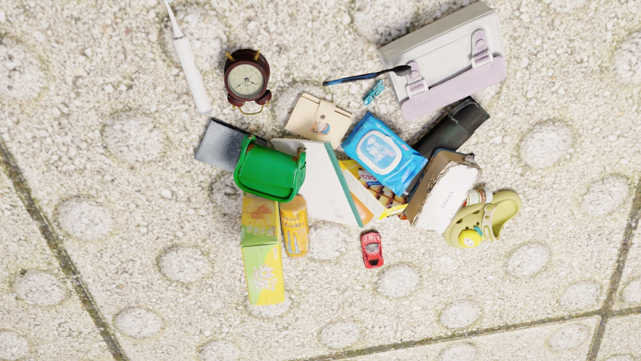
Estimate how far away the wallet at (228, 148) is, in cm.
91.0
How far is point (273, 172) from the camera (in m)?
0.84
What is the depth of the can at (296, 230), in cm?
99.5
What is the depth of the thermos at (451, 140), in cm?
91.1
